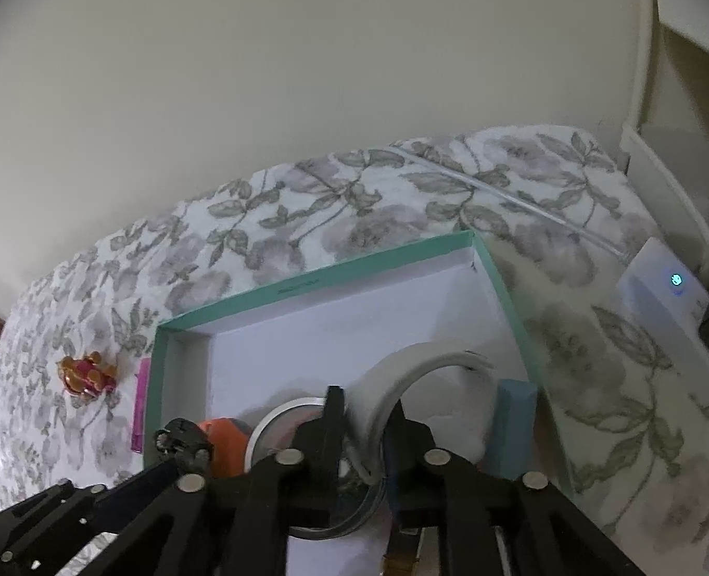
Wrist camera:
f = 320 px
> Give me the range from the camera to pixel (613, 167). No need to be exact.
22 centimeters
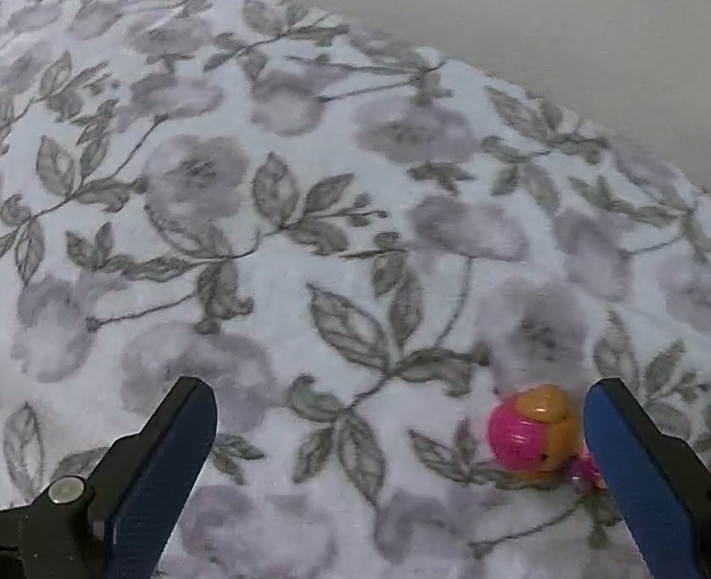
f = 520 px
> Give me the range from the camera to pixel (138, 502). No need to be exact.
8 centimeters
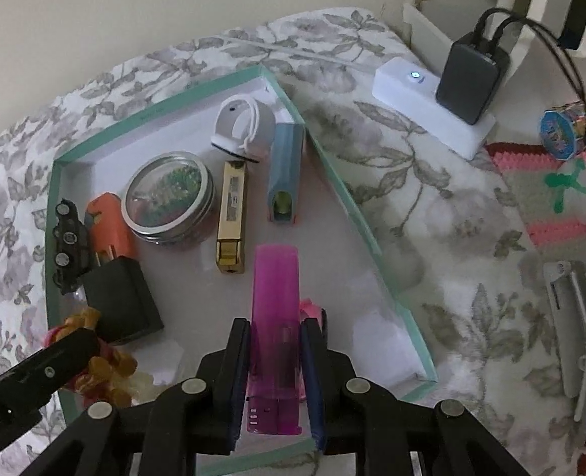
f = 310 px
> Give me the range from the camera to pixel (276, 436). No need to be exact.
16 centimeters
